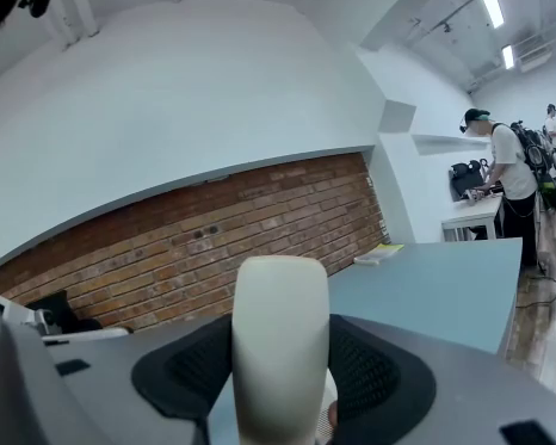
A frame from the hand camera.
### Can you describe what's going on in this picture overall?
A wide, tilted view shows a smooth white object between two black pads in the foreground, with a pale blue surface behind it. A brick wall runs below a large white wall, and on the right a person in a cap and white T-shirt stands at a white table.

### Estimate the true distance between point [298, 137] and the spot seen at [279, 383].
approximately 95.1 centimeters

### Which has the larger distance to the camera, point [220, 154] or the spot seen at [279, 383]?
point [220, 154]

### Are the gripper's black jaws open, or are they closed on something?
The black jaws look closed around a smooth white object with a rounded top.

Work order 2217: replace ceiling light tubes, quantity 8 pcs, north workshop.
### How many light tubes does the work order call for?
8 pcs

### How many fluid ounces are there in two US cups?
16 fluid ounces

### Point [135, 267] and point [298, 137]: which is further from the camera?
point [298, 137]

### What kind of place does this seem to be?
It looks like an indoor workspace with white walls, a stretch of brick and bright ceiling lights.

